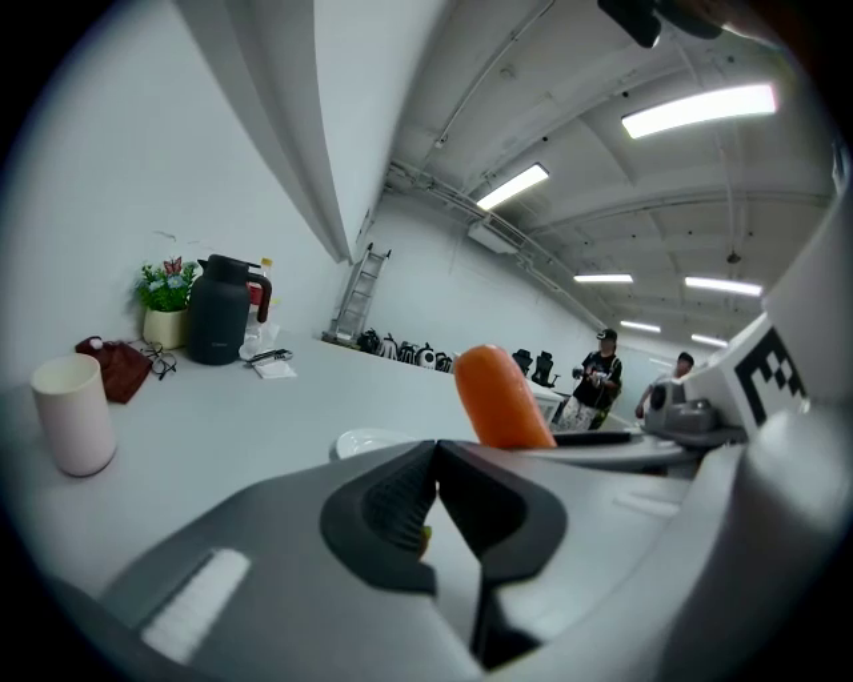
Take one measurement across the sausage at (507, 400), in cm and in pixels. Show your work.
True size ≈ 4.2 cm
Edges: (469, 419), (530, 389)
Size in the image = √((530 − 469)² + (419 − 389)²) = 68 px
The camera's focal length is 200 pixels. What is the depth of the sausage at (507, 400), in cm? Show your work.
Depth = focal length × true size / size in the image = 200 × 4.2 / 68 = 12.4 cm
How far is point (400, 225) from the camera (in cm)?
329.4
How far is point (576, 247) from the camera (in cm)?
330.3
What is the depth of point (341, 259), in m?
2.558
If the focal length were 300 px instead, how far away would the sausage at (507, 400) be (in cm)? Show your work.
Depth = focal length × true size / size in the image = 300 × 4.2 / 68 = 18.5 cm
